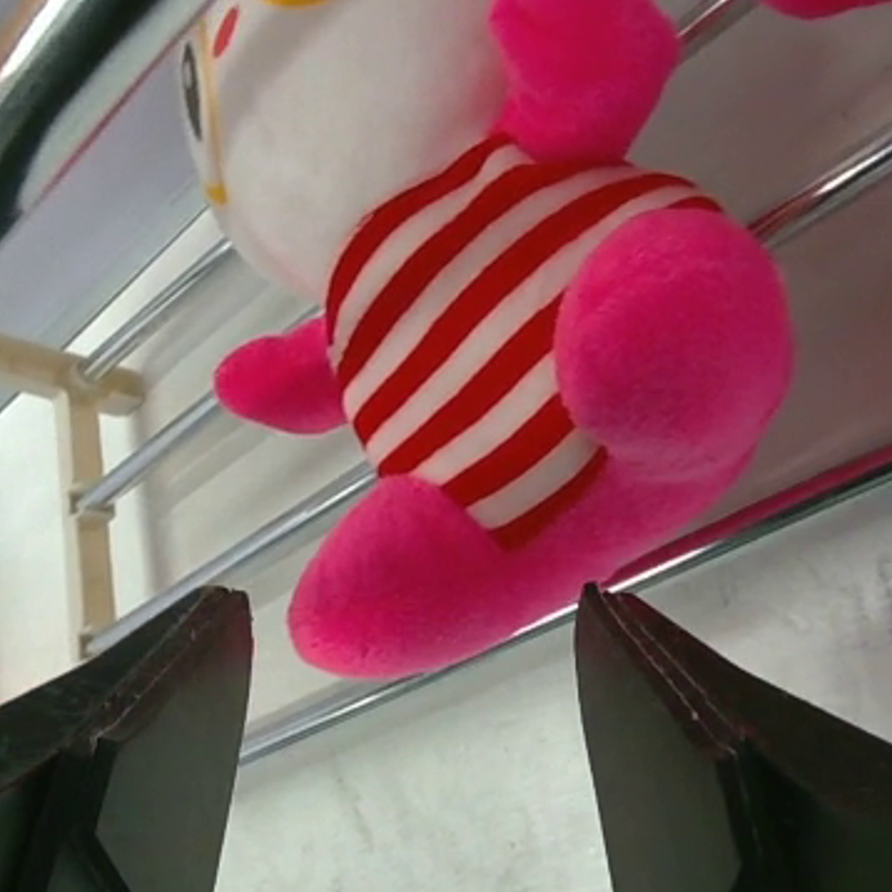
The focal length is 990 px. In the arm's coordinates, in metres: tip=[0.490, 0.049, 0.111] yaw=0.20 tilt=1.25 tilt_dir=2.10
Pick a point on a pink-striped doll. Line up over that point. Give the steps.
Pink-striped doll: pixel (422, 48)
Going straight down, the gripper lands at: (720, 640)
Error right in the image ≈ 0.007 m, ignoring height (the point only appears left of the landing spot because of the viewpoint)
Error up in the image ≈ 0.093 m
Image right, in the arm's axes = (cos(yaw), sin(yaw)) = (cos(0.20), sin(0.20)) = (0.980, 0.199)
Image up, in the arm's axes = (-sin(yaw), cos(yaw)) = (-0.199, 0.980)
Move = error right × image right + error up × image up = 0.007 × (0.980, 0.199) + 0.093 × (-0.199, 0.980) = (-0.012, 0.093) m
Goal = tip + move = (0.490, 0.049) + (-0.012, 0.093) = (0.478, 0.142) m
Distance to move = √((-0.012)² + 0.093²) = 0.094 m
Lined up to begin with (within 0.02 m)? 0.094 ≥ 0.02, so no
